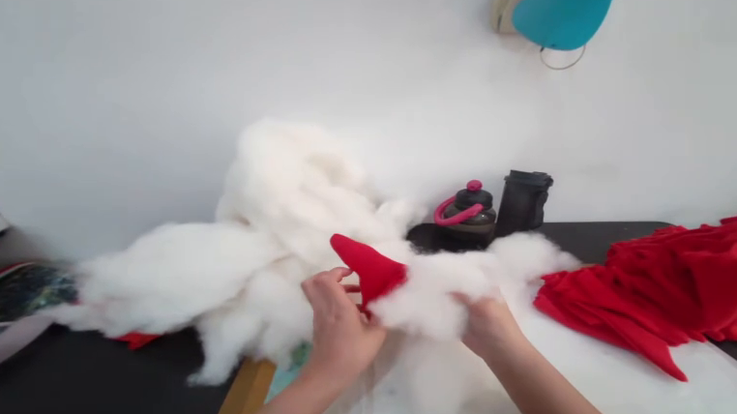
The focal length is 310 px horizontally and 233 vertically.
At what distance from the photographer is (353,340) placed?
0.894 feet

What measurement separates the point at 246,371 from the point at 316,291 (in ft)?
0.565

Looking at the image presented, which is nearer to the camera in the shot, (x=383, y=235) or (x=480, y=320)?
(x=480, y=320)

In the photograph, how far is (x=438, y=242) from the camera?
69.8 cm

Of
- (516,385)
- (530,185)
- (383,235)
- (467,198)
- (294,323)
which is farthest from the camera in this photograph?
(467,198)

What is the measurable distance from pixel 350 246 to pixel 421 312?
0.112 metres

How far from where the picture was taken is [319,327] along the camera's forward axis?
28.8 cm

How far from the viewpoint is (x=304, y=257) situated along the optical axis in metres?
0.430

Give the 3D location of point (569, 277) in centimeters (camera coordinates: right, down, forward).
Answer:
(29.4, 13.6, 40.8)

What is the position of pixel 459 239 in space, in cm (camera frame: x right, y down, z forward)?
(21.7, 10.4, 69.8)

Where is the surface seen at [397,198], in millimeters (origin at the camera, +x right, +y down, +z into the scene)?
(64, -23, 667)

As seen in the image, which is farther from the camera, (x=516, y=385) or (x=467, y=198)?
(x=467, y=198)

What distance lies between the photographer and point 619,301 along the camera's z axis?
0.371m

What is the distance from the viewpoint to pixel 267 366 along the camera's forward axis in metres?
0.359

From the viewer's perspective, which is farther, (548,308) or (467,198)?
(467,198)

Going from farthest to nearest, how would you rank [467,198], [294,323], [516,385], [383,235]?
[467,198]
[383,235]
[294,323]
[516,385]

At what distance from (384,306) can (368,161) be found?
1.381ft

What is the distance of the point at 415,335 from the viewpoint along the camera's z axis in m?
0.281

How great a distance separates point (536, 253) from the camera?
459mm

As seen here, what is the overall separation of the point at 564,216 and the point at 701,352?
0.399 m

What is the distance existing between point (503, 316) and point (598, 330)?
206mm

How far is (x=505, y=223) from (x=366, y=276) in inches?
17.21

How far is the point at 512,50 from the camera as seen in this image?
52.1cm
